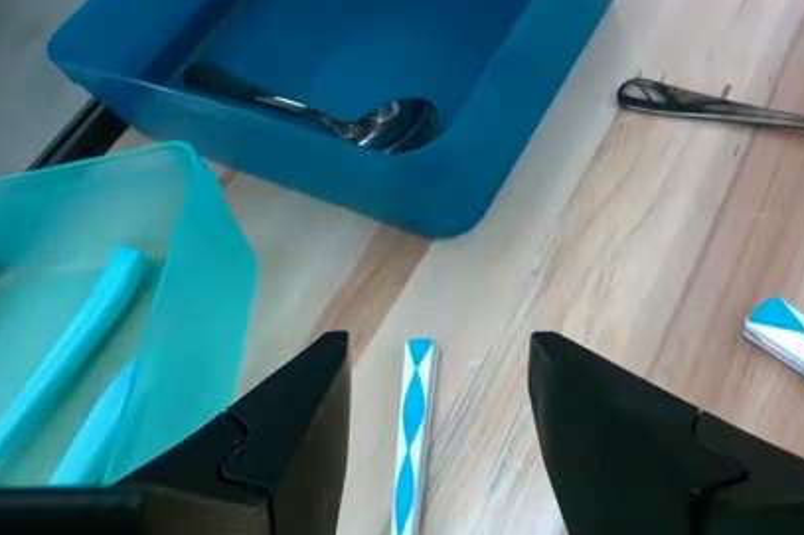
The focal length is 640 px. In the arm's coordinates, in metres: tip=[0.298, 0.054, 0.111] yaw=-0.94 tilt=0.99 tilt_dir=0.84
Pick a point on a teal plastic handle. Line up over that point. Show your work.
Teal plastic handle: pixel (117, 285)
Going straight down, the gripper lands at: (530, 516)
Error right in the picture ≈ -0.177 m
Error up in the picture ≈ 0.113 m
Picture right, in the arm's axes = (cos(yaw), sin(yaw)) = (cos(-0.94), sin(-0.94)) = (0.590, -0.808)
Picture up, in the arm's axes = (-sin(yaw), cos(yaw)) = (0.808, 0.590)
Move = error right × picture right + error up × picture up = -0.177 × (0.590, -0.808) + 0.113 × (0.808, 0.590) = (-0.013, 0.210) m
Target = tip + move = (0.298, 0.054) + (-0.013, 0.210) = (0.285, 0.264) m
Distance to move = √((-0.013)² + 0.210²) = 0.210 m
Lined up to begin with (within 0.02 m)? 0.210 ≥ 0.02, so no
